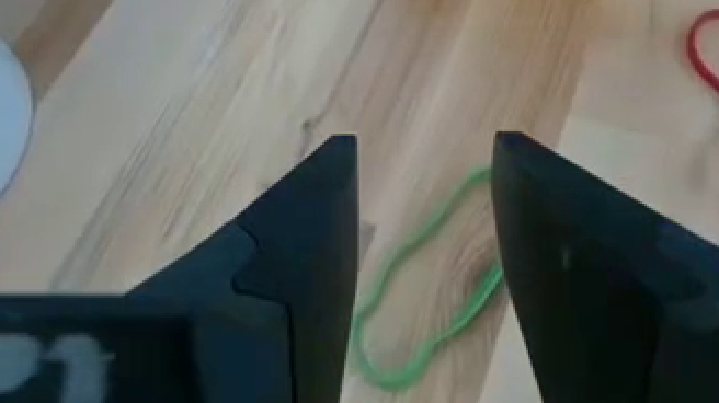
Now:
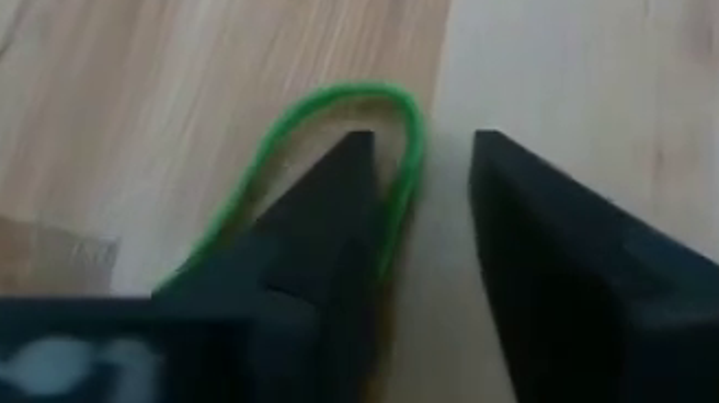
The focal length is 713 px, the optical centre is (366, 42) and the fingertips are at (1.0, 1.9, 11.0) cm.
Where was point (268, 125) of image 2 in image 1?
[456, 182]
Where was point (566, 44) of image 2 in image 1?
[620, 167]
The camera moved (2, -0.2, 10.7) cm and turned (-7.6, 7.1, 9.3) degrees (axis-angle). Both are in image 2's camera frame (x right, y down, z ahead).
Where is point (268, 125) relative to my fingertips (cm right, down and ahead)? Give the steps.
In image 1: (456, 182)
Lens distortion: small
With the camera's turn undone = (456, 182) rotated by (7.6, -7.1, -9.3) degrees = (380, 76)
Disparity in x = 380 - 268 = 112 px
Pixels from centre = 380 - 366 = 14 px
Depth = (focal length * move right - pixels from centre * move ahead) / disparity = (713 * 2 - 14 * 10.7) / 112 = (1426 - 149.8) / 112 = 1276.2 / 112 = 11.4 cm
Right of the camera = (x - centre x) * depth / focal length = (268 - 366) * 11.4 / 713 = -1.6 cm
Down from the camera = (y - centre y) * depth / focal length = (125 - 42) * 11.4 / 713 = 1.3 cm
Offset = (right, down, depth) - fingertips = (-1.6, 1.3, 11.4) - (1.0, 1.9, 11.0) = (-2.6, -0.6, 0.4) cm
Between the fingers? maybe
